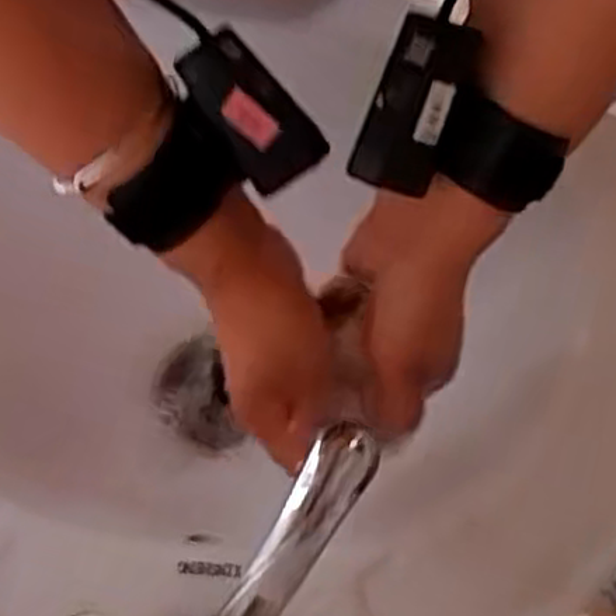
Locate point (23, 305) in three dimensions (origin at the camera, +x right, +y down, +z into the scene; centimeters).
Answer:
(-16.4, -0.2, 54.2)

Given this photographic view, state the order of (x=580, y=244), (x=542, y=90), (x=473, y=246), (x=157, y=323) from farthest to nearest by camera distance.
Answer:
(x=157, y=323) → (x=580, y=244) → (x=473, y=246) → (x=542, y=90)

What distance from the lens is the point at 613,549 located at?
50.7cm

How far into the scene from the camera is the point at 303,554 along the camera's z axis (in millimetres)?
389

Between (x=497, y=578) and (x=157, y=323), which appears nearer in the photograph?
(x=497, y=578)

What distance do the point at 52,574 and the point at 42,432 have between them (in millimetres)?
84

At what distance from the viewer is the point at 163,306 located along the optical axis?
1.962ft

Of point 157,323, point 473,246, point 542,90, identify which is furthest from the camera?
point 157,323

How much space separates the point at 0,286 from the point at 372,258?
21.4 cm

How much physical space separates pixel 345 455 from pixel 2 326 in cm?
23.6

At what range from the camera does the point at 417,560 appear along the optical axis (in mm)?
495

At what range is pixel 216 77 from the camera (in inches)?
16.18

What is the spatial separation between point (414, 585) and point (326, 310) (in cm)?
14.9

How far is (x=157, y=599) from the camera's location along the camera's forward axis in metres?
0.50

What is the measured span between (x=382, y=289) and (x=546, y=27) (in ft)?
0.45

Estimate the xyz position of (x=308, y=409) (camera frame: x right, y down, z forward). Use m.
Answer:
(-0.001, 0.049, 0.466)

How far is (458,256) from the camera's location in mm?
455

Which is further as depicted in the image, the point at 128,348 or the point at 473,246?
the point at 128,348

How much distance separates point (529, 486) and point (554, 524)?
0.074 feet

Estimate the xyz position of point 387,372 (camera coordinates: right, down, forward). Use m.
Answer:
(0.037, 0.031, 0.465)

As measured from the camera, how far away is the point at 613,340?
0.53 meters

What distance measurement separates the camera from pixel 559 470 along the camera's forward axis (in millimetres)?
515

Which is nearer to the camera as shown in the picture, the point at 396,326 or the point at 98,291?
the point at 396,326
